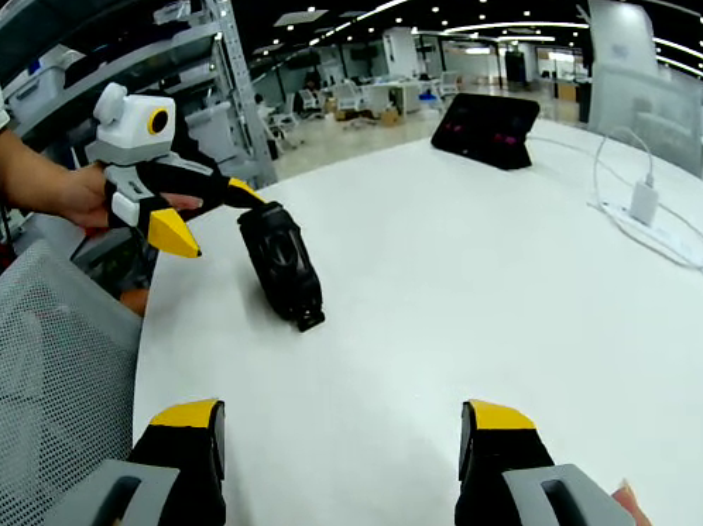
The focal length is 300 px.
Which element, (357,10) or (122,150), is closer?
(122,150)

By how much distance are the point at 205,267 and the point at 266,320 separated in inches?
6.50

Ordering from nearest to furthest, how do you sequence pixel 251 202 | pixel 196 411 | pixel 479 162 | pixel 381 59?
pixel 196 411 → pixel 251 202 → pixel 479 162 → pixel 381 59

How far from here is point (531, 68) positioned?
164.76 inches

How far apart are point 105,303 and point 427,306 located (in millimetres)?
344

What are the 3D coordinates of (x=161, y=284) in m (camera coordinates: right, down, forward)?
(-0.264, 0.032, 0.356)

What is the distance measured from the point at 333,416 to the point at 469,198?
0.320 m

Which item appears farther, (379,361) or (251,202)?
(251,202)

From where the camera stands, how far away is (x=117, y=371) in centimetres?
22.7

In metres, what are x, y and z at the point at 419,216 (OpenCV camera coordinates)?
(0.084, -0.056, 0.355)

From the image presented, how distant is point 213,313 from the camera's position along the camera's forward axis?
285 millimetres

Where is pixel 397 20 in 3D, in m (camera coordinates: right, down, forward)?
(0.954, -4.808, 4.432)

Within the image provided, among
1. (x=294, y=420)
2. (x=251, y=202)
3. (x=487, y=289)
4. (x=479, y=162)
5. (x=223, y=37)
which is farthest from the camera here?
(x=223, y=37)

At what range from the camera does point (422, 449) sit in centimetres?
14.4

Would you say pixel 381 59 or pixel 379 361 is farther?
pixel 381 59

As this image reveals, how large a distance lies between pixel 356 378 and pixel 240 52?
40.22 inches

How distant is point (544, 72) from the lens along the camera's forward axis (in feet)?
13.107

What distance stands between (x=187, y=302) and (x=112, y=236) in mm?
921

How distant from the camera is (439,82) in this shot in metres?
4.256

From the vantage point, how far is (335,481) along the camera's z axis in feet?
0.446

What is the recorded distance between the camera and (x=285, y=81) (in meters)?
4.967

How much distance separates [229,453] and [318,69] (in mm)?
6268

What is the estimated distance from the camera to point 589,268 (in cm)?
22.0
